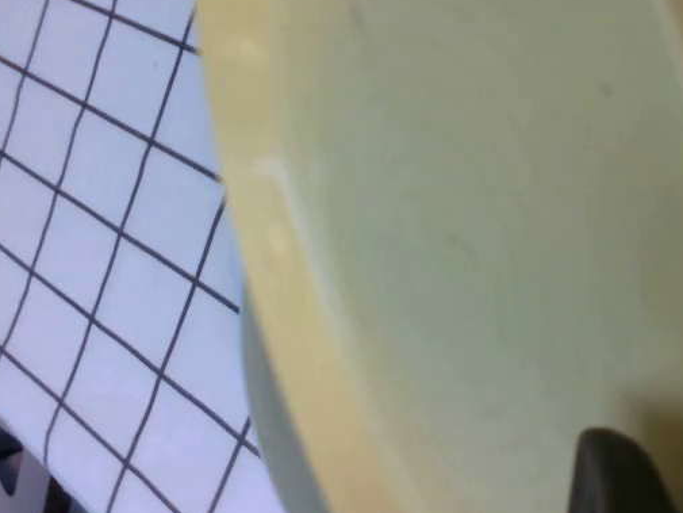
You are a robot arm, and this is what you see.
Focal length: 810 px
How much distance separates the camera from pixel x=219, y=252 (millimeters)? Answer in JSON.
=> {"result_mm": 270}
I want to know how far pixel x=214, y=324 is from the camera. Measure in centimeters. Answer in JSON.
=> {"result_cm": 26.9}
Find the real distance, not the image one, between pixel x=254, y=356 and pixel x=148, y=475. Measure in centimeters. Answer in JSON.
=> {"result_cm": 7.2}
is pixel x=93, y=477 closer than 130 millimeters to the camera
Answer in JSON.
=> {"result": false}
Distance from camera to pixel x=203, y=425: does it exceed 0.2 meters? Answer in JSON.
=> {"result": true}
